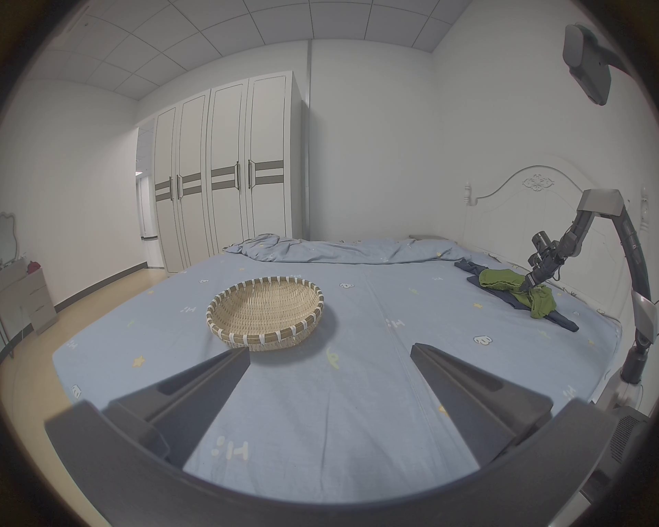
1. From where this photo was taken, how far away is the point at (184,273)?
2.4 ft.
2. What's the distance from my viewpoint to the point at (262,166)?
4.2 ft.
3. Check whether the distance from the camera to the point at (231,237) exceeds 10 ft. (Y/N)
N.
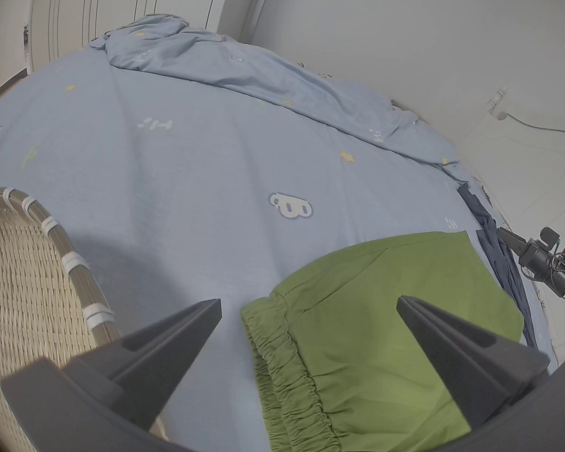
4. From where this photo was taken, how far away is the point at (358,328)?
0.5 ft.
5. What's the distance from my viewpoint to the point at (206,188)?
0.6 ft.
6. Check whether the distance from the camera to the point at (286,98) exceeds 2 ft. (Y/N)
N.
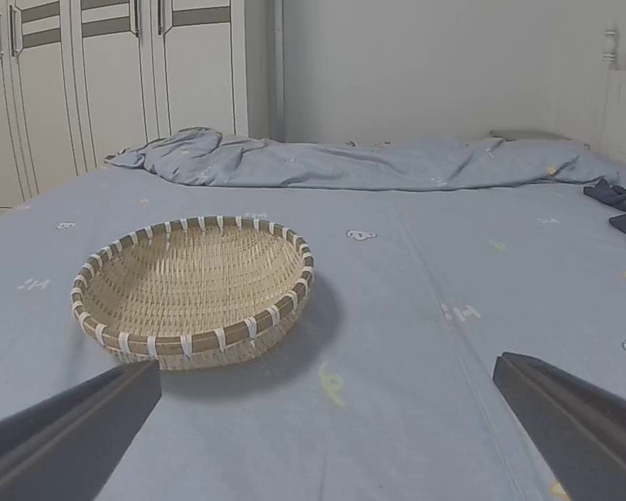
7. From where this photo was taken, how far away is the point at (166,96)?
4.4 ft.
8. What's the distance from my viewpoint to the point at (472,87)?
5.6 ft.
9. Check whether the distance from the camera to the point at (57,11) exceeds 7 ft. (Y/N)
N.
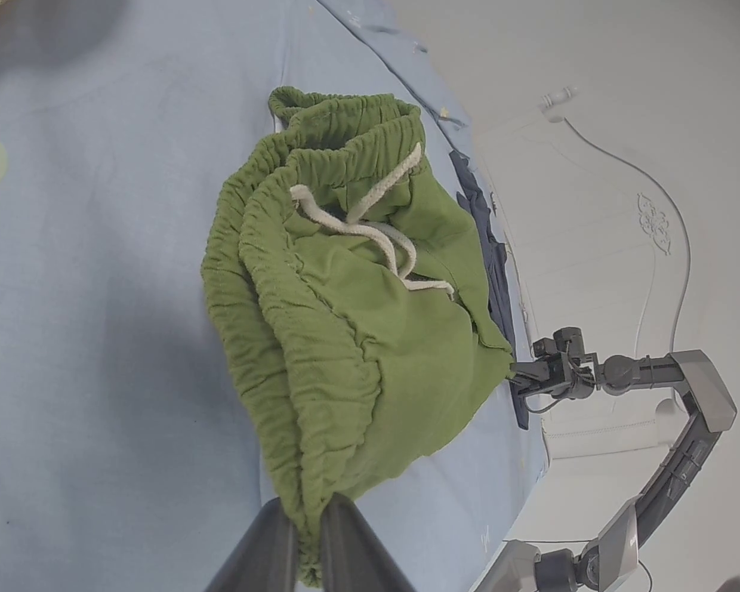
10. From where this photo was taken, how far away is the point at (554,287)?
3.4 ft.
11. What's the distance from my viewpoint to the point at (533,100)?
4.1 ft.
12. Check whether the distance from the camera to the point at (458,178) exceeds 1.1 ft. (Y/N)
Y.
